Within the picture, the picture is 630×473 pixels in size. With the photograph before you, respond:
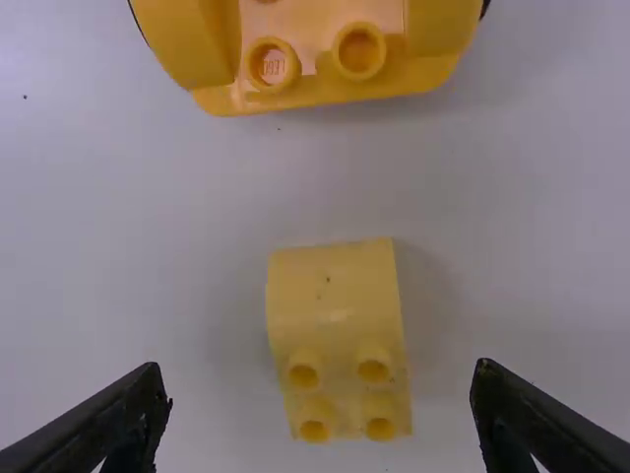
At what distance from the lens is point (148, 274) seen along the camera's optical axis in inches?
4.42

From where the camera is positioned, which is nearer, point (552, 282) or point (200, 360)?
point (552, 282)

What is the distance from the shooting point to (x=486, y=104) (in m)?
0.086

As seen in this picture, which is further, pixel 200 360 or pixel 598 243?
pixel 200 360

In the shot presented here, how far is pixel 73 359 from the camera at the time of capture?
127 millimetres

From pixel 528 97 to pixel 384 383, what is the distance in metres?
0.070

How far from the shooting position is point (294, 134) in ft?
0.307

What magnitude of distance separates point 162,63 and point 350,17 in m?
0.034

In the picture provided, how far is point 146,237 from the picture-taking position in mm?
108

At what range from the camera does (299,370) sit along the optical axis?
0.082m

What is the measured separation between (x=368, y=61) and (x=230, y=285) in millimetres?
70

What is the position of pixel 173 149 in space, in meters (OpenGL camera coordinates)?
(-0.037, 0.024, -0.099)

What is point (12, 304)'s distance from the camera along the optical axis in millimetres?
123

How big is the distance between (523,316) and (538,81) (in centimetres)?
5.9

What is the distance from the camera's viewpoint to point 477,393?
3.58 inches

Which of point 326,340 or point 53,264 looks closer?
point 326,340

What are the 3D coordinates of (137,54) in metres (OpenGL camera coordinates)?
(-0.043, 0.045, -0.092)

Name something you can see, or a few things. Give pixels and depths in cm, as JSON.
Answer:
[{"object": "loose yellow block", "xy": [336, 285], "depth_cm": 8.4}]
